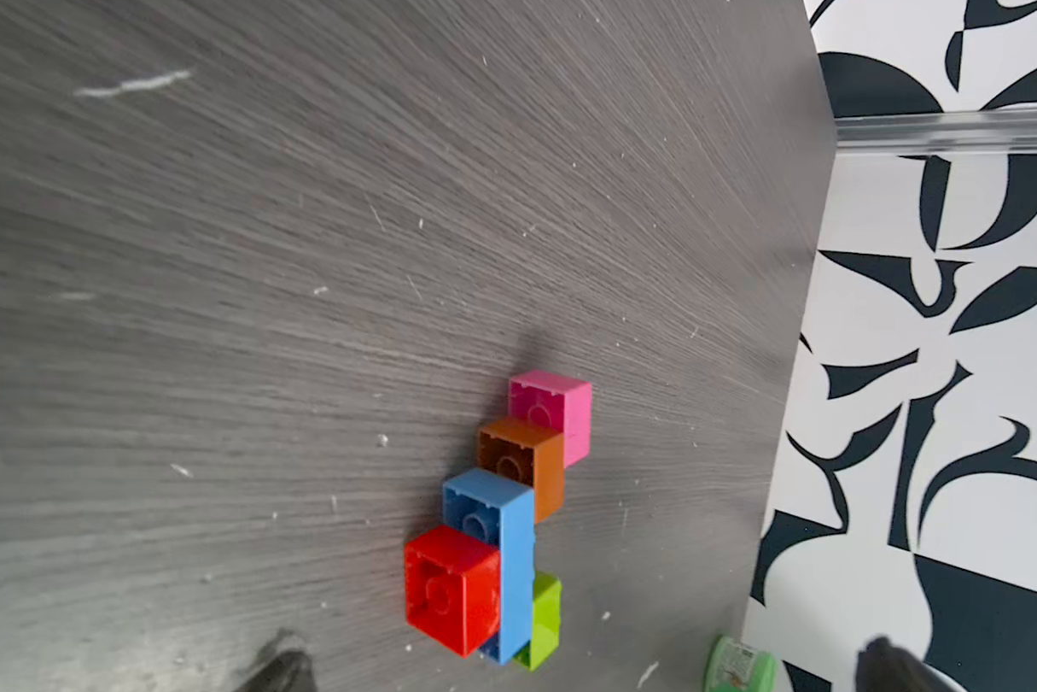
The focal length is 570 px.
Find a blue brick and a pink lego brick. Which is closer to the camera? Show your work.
Blue brick: at (489, 505), depth ≈ 21.2 cm
Pink lego brick: at (551, 398), depth ≈ 24.0 cm
Compare the depths: 21.2 < 24.0
Closer: blue brick
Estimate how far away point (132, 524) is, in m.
0.139
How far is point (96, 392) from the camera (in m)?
0.129
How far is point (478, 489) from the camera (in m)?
0.221
